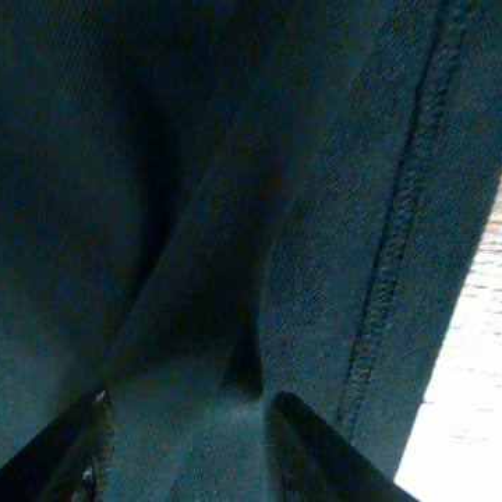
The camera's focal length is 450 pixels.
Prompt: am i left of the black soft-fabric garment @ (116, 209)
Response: No

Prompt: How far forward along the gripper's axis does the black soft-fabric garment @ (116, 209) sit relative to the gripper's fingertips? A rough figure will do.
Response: 0.03 m

